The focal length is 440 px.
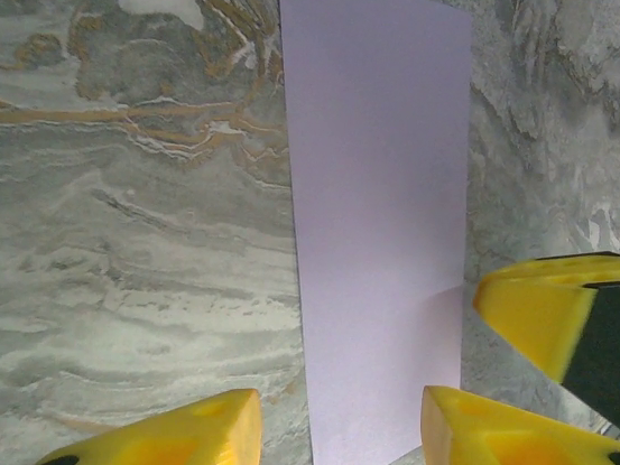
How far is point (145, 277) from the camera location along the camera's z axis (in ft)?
0.39

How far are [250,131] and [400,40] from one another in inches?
3.13

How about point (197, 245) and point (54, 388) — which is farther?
point (197, 245)

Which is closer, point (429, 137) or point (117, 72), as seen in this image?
point (117, 72)

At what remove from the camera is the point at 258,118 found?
0.447 ft

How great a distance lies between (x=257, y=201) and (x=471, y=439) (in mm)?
94

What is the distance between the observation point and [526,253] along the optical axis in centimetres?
26.8

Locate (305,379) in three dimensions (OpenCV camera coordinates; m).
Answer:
(-0.002, 0.054, 0.161)

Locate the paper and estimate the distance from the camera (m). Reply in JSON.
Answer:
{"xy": [378, 211], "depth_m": 0.176}

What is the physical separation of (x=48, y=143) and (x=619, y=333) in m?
0.17

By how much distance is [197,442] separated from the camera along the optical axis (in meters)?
0.07

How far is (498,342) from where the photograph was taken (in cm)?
25.8

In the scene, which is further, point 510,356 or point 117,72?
point 510,356

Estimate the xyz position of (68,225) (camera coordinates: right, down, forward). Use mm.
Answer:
(-57, -2, 106)

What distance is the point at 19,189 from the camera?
100 millimetres

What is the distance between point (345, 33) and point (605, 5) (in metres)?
0.27

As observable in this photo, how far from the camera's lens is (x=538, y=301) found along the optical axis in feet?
0.49

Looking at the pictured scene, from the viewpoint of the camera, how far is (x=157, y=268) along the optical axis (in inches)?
4.77
